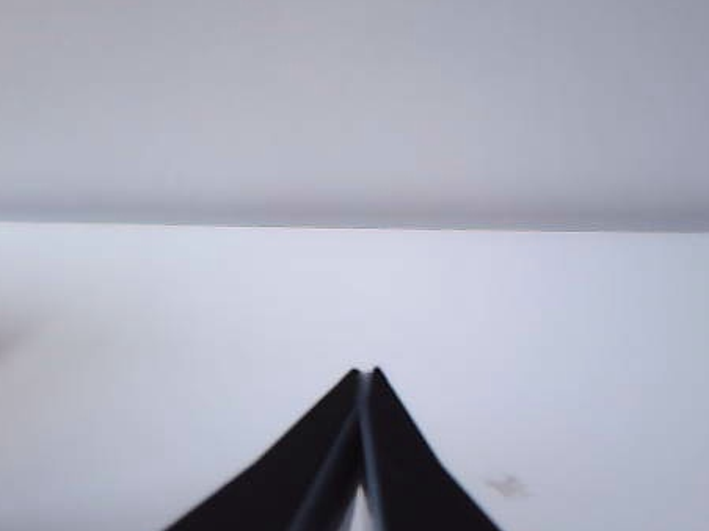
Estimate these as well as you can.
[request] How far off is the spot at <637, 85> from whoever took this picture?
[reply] 50.5 cm.
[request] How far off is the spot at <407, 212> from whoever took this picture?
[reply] 58.7 cm.
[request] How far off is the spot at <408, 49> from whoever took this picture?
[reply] 50.2 cm.
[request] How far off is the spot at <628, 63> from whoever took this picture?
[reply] 49.6 cm.
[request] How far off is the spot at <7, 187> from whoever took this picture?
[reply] 59.3 cm.
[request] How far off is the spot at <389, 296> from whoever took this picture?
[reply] 51.2 cm.
